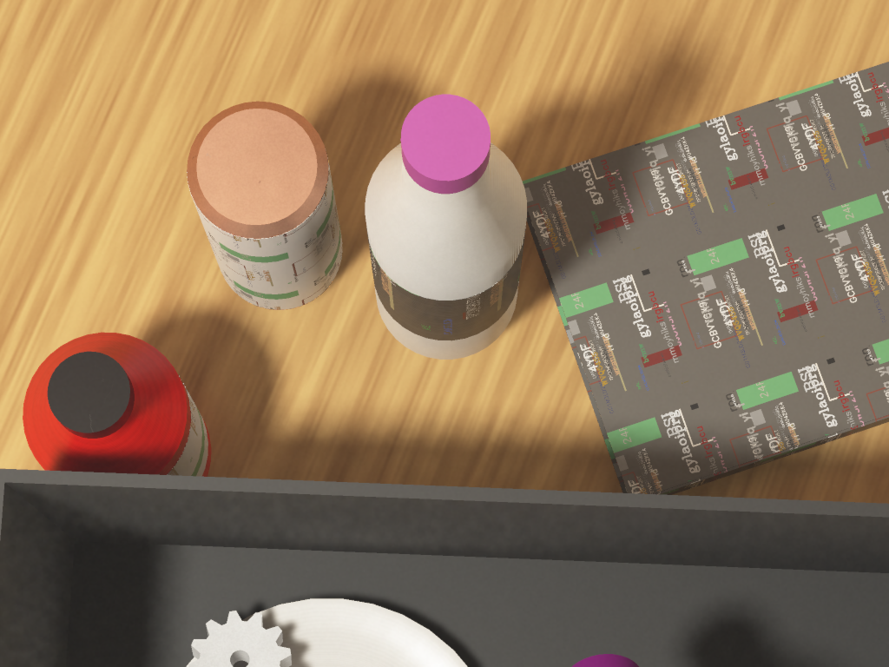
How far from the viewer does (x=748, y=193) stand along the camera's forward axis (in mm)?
1054

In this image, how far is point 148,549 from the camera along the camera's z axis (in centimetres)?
103.9

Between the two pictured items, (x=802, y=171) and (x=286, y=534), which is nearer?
(x=286, y=534)

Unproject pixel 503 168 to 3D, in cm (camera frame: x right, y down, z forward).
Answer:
(2.1, -6.0, 91.0)

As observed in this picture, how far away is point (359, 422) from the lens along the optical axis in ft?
3.45

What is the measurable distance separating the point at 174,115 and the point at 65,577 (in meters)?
0.20

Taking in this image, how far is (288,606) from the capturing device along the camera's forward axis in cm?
101.9

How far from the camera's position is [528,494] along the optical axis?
34.44 inches

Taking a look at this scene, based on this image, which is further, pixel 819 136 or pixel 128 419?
pixel 819 136

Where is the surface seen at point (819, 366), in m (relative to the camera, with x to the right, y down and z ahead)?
(0.155, 0.014, 1.039)

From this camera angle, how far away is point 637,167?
1.06 m

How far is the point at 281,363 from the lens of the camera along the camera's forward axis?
105.8cm

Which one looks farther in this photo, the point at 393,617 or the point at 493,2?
the point at 493,2

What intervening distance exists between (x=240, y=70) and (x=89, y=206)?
8.7 centimetres

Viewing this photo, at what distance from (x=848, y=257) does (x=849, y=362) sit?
0.146 ft

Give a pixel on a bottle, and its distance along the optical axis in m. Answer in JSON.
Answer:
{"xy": [114, 411], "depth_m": 0.909}

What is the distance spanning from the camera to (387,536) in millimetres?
982

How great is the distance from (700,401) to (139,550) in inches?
9.42
